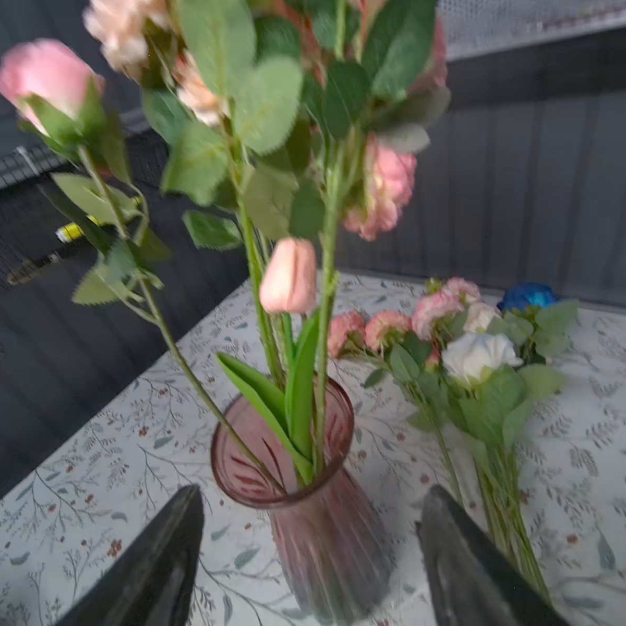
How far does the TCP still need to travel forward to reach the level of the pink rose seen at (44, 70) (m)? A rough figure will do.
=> 0.19 m
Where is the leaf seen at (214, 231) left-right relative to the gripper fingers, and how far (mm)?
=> left: 68 mm
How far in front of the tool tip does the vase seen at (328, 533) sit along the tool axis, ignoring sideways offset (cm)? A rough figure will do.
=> 9 cm
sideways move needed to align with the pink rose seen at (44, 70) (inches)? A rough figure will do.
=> left: 6 in
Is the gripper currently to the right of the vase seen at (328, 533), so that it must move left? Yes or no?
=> no
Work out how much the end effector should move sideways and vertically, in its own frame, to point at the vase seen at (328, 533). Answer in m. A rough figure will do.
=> right: 0.01 m and down: 0.16 m
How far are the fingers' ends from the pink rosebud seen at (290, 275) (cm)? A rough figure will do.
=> 13 cm
